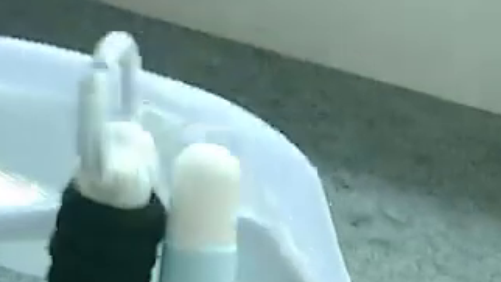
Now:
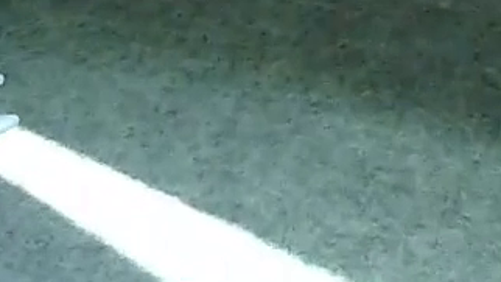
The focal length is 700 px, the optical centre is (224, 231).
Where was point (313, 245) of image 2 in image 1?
hidden
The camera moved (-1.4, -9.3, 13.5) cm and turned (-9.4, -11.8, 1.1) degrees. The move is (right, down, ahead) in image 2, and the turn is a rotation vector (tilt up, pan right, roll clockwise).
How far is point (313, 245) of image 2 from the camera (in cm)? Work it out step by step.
Same point in image 1: hidden, so can't triangulate
Depth by eye ≈ 28.3 cm
